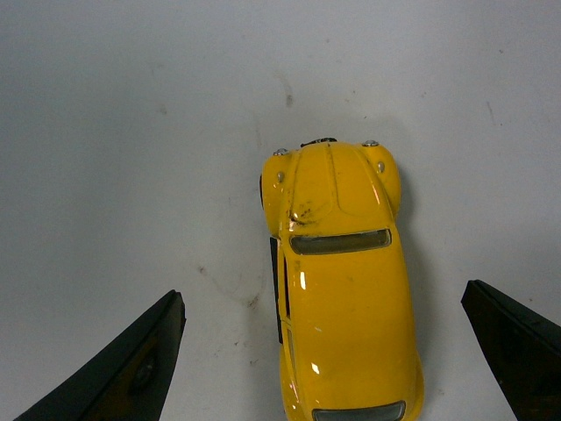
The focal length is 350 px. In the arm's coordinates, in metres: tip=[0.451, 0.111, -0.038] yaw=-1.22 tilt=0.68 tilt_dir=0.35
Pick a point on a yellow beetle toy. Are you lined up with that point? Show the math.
Yellow beetle toy: pixel (346, 298)
Where the gripper would land if lowered vertically: (307, 292)
Error right in the image ~ 0.011 m
Error up in the image ~ -0.001 m
Image right, in the arm's axes = (cos(yaw), sin(yaw)) = (cos(-1.22), sin(-1.22)) = (0.344, -0.939)
Image up, in the arm's axes = (-sin(yaw), cos(yaw)) = (0.939, 0.344)
Move = error right * image right + error up * image up = 0.011 * (0.344, -0.939) + (-0.001) * (0.939, 0.344) = (0.003, -0.011) m
New position = tip + move = (0.451, 0.111) + (0.003, -0.011) = (0.454, 0.100) m
Length of the move = sqrt(0.003**2 + (-0.011)**2) = 0.011 m
Lined up (within 0.02 m)? 0.011 < 0.02, so yes
